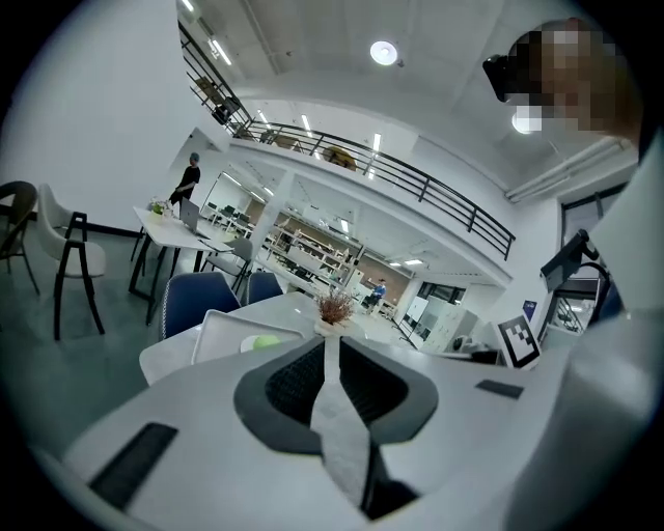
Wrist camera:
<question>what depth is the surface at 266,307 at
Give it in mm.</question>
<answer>Approximately 746 millimeters.</answer>
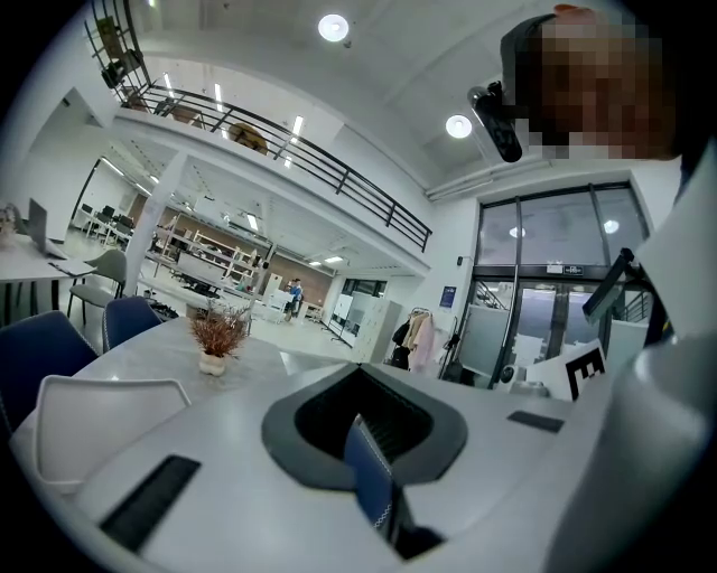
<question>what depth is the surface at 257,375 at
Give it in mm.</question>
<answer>Approximately 613 millimeters.</answer>
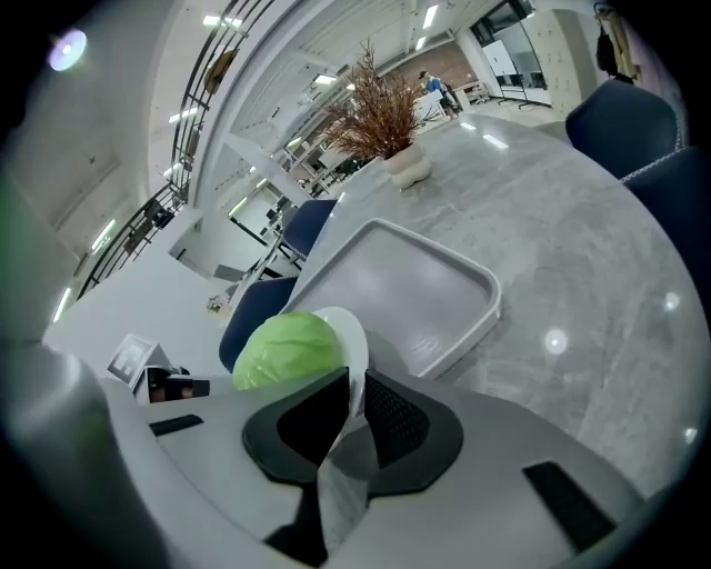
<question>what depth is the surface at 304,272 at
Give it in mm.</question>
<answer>Approximately 455 millimeters.</answer>
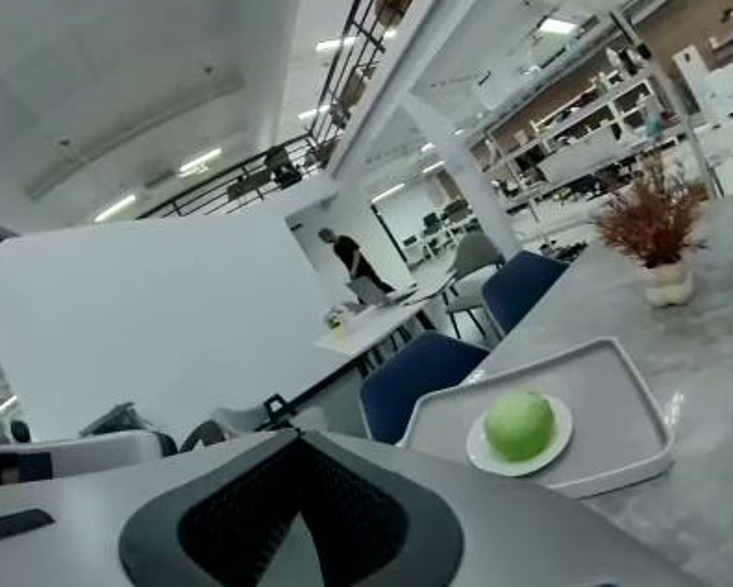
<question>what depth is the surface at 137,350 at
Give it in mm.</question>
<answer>Approximately 2150 millimeters.</answer>
